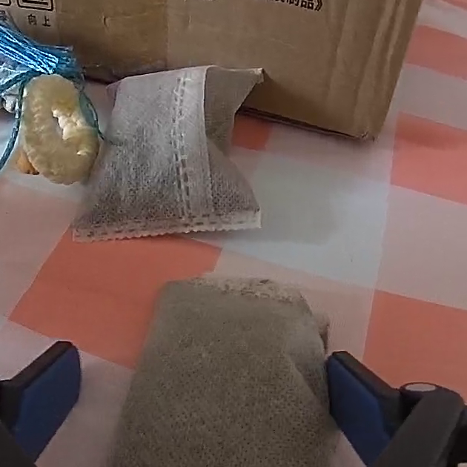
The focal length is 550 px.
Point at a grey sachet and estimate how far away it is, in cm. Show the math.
Position in the image: (230, 389)
Opposite edges: (128, 388), (327, 398)
Apparent size = √((327 − 128)² + (398 − 388)²) = 199 px
Real size ≈ 5.4 cm
Distance = focal length × real size ÷ apparent size = 550 × 5.4 ÷ 199 = 14.9 cm
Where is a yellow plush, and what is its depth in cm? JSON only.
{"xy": [60, 126], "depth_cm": 19.7}
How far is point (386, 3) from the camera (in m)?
0.183
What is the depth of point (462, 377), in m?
0.162
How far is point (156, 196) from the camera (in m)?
0.192
